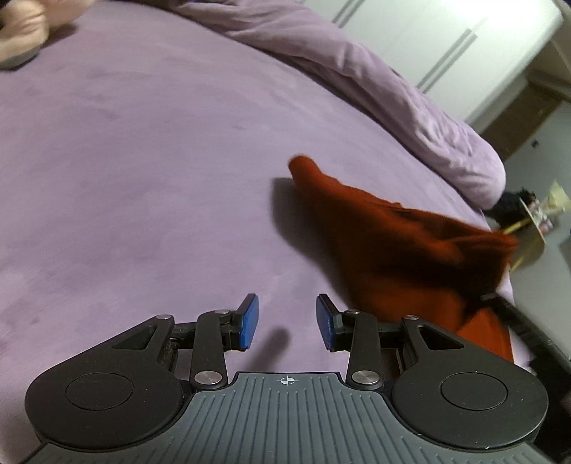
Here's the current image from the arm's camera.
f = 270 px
**Question:** In this picture, how far from the camera is the spot at pixel x=313, y=179 in centimeters?
**Answer:** Estimated at 24.9 centimetres.

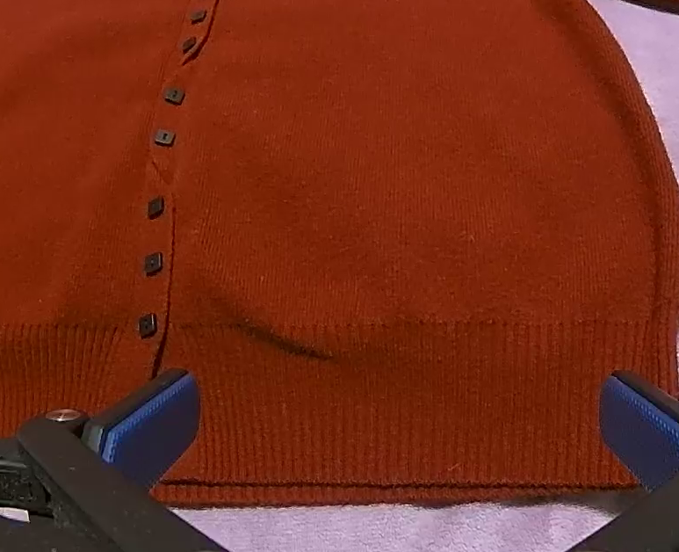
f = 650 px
**Question:** In this picture, how far from the camera is the spot at pixel x=554, y=204 in centimeters?
**Answer:** Estimated at 27.8 centimetres.

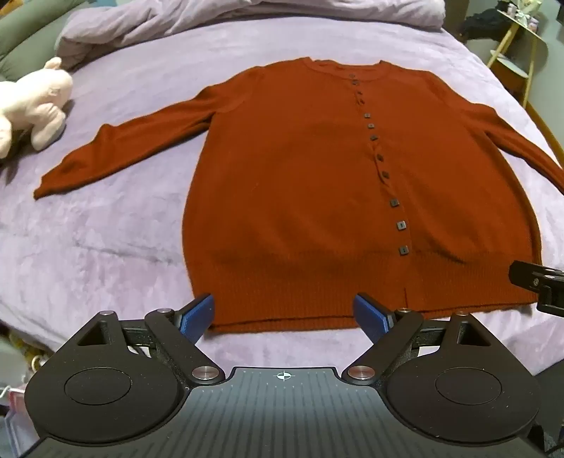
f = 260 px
**Question:** In this picture, how far from the camera is the spot at pixel x=499, y=255 in centimeters?
**Answer:** Estimated at 24.5 centimetres.

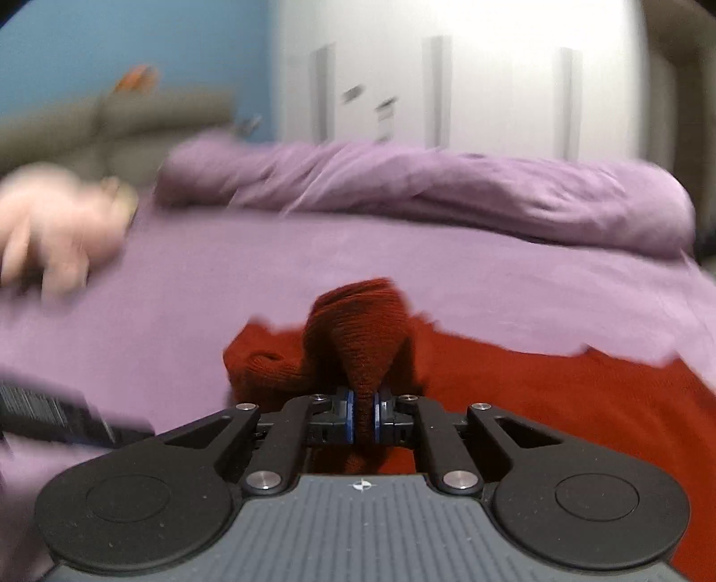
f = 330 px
**Question:** In this picture, how far from the camera is the spot at pixel x=184, y=264 in centimeters?
**Answer:** Estimated at 56.2 centimetres.

